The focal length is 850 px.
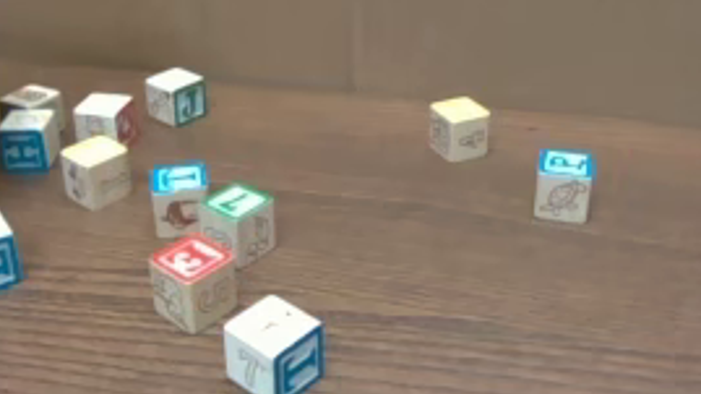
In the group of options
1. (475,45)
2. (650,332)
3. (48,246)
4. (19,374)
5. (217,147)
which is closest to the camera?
(19,374)

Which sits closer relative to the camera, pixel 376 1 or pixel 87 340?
pixel 87 340

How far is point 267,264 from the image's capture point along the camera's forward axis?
1.491 ft

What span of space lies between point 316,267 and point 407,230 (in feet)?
0.201

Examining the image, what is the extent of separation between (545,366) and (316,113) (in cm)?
29.4

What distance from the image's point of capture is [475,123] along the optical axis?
541 mm

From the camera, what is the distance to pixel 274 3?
63.9 cm

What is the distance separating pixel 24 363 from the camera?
0.388 meters

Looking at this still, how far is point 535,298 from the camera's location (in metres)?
0.428

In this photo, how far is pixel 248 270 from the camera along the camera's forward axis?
17.71 inches

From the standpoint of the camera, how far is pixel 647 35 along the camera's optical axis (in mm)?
576

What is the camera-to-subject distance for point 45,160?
539 mm

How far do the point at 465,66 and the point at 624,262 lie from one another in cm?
22.1

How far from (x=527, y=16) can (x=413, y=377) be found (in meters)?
0.310

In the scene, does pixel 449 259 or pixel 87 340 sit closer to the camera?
pixel 87 340

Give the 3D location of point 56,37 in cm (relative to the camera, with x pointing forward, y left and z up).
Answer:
(71.2, 25.3, 13.7)

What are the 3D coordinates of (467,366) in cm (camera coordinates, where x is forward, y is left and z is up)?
(38.6, -5.2, -7.4)

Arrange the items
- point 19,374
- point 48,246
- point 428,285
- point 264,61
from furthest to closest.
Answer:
point 264,61, point 48,246, point 428,285, point 19,374

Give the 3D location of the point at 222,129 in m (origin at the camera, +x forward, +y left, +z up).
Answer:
(0.595, 0.090, 0.049)

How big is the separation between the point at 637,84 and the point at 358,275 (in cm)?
27.5

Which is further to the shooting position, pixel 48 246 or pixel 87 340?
pixel 48 246

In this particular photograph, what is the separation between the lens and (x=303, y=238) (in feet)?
1.557

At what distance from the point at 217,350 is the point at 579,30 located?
0.347 metres
